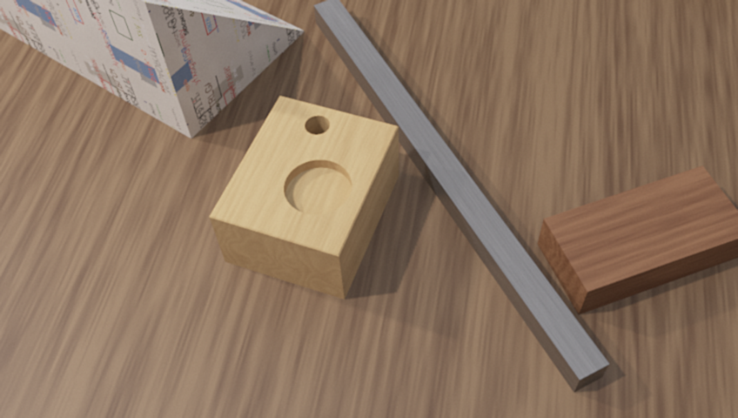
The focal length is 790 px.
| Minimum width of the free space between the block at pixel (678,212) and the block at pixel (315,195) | 64 millimetres |
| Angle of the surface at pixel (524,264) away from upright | 90 degrees |
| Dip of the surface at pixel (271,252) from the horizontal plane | 90 degrees |
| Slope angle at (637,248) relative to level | 0 degrees |
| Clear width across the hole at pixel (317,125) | 10 millimetres |
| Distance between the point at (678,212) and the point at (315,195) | 140 millimetres |
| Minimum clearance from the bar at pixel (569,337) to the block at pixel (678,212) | 7 millimetres |
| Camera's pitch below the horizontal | 55 degrees |
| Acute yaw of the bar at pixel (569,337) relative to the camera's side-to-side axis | 63 degrees |
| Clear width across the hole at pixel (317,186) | 26 millimetres |
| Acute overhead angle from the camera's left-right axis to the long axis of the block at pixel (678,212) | 20 degrees |
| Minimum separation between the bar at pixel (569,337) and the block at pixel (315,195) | 9 millimetres |
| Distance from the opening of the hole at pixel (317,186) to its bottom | 5 millimetres |
